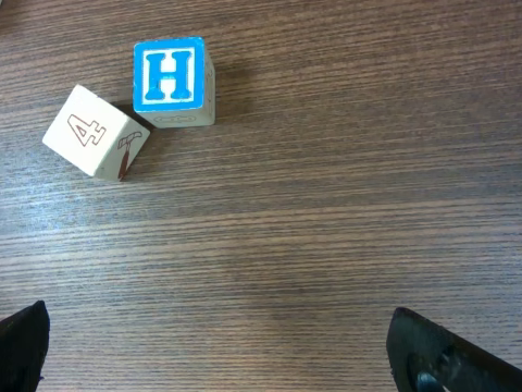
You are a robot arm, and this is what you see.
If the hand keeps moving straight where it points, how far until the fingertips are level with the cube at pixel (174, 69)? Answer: 0.083 m
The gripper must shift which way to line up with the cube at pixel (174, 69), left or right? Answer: left
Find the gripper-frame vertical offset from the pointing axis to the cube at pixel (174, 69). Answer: 0.058 m up
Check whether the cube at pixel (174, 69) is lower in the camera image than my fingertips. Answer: no
